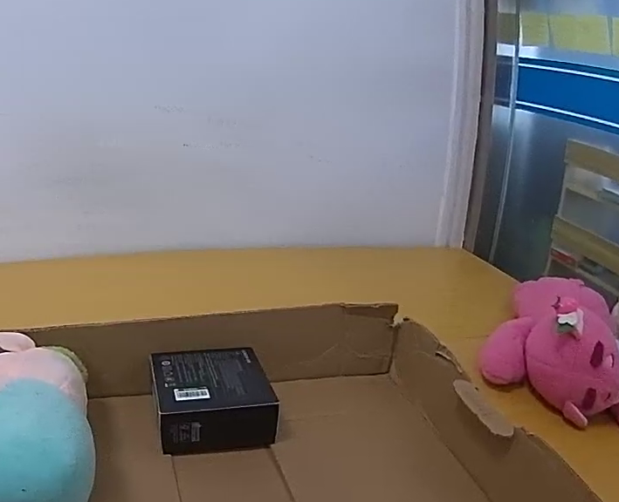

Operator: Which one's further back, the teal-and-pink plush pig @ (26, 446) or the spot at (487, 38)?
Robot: the spot at (487, 38)
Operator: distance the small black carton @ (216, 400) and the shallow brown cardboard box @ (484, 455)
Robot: 237 millimeters
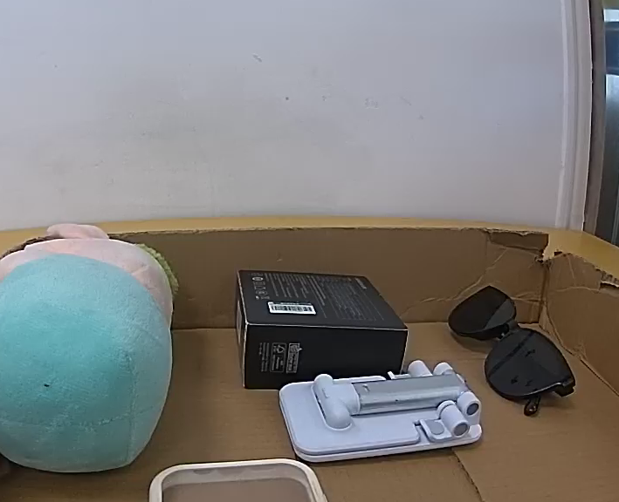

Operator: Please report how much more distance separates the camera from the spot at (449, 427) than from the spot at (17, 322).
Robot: 78 millimeters
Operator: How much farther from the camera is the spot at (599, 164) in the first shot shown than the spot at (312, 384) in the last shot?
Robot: 614 millimeters
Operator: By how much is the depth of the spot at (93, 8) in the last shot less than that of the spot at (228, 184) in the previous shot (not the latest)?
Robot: 228 millimeters
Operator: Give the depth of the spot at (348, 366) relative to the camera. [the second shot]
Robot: 318 millimeters
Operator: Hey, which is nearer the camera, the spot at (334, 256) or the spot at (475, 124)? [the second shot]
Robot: the spot at (334, 256)
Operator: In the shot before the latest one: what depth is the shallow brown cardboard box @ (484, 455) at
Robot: 423 millimeters
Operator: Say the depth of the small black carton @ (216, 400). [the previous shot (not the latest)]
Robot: 417 millimeters
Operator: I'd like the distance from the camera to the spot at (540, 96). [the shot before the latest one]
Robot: 1018 millimeters
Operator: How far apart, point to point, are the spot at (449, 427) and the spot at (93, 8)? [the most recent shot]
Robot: 748 millimeters
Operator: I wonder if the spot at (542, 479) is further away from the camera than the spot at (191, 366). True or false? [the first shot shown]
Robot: false
